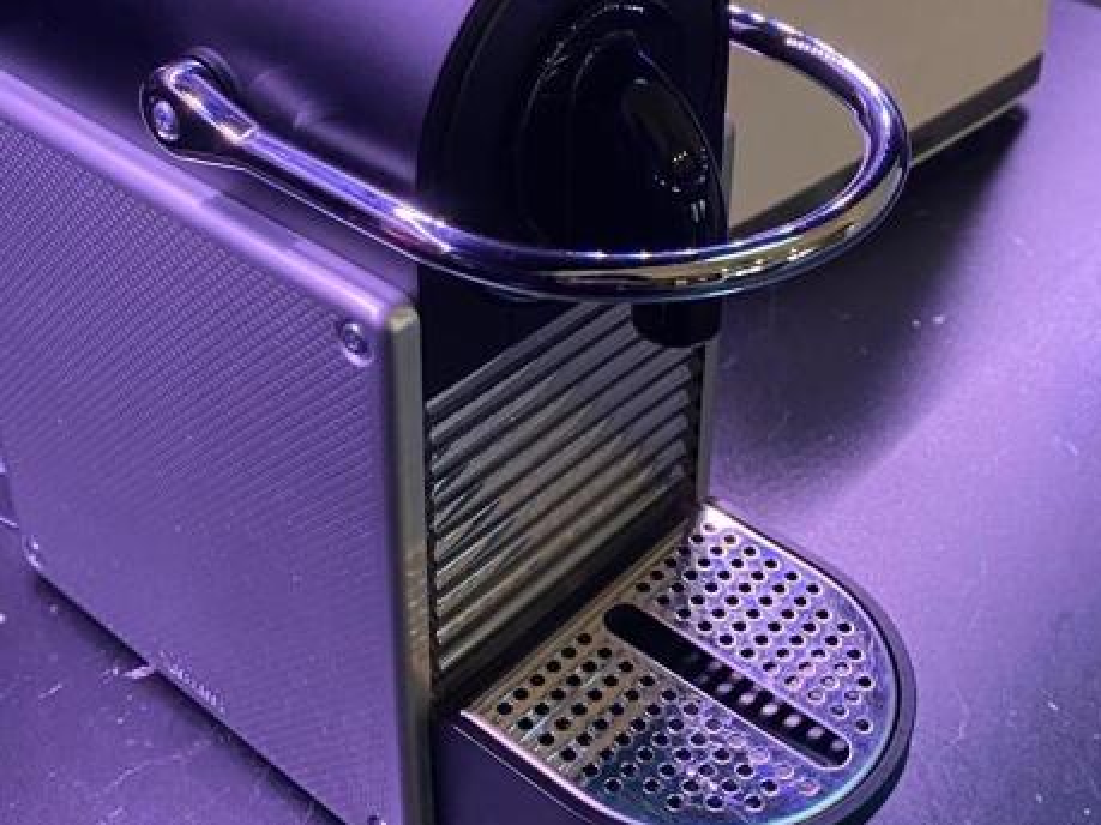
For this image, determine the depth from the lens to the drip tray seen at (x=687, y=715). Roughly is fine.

0.71 m

